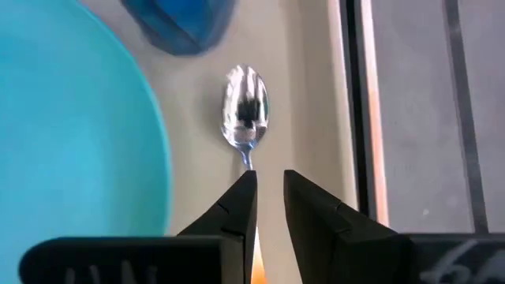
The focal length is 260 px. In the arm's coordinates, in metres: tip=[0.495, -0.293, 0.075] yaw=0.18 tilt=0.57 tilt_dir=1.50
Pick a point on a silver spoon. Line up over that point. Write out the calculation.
Silver spoon: at (245, 126)
Going straight down, the gripper lands at: (253, 185)
Offset right in the picture ~ -0.008 m
Offset up in the picture ~ 0.036 m
Picture right, in the arm's axes = (cos(yaw), sin(yaw)) = (cos(0.18), sin(0.18)) = (0.984, 0.179)
Picture up, in the arm's axes = (-sin(yaw), cos(yaw)) = (-0.179, 0.984)
Move = offset right * picture right + offset up * picture up = -0.008 * (0.984, 0.179) + 0.036 * (-0.179, 0.984) = (-0.014, 0.034) m
Goal = tip + move = (0.495, -0.293) + (-0.014, 0.034) = (0.481, -0.259) m
Length of the move = sqrt((-0.014)**2 + 0.034**2) = 0.037 m
Lined up before moving (within 0.02 m)? 0.037 >= 0.02, so no
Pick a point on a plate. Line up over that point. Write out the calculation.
Plate: at (84, 154)
Going straight down, the gripper lands at: (253, 185)
Offset right in the picture ~ -0.102 m
Offset up in the picture ~ 0.017 m
Picture right, in the arm's axes = (cos(yaw), sin(yaw)) = (cos(0.18), sin(0.18)) = (0.984, 0.179)
Picture up, in the arm's axes = (-sin(yaw), cos(yaw)) = (-0.179, 0.984)
Move = offset right * picture right + offset up * picture up = -0.102 * (0.984, 0.179) + 0.017 * (-0.179, 0.984) = (-0.103, -0.002) m
Goal = tip + move = (0.495, -0.293) + (-0.103, -0.002) = (0.392, -0.295) m
Length of the move = sqrt((-0.103)**2 + (-0.002)**2) = 0.103 m
Lined up before moving (within 0.02 m)? 0.103 >= 0.02, so no
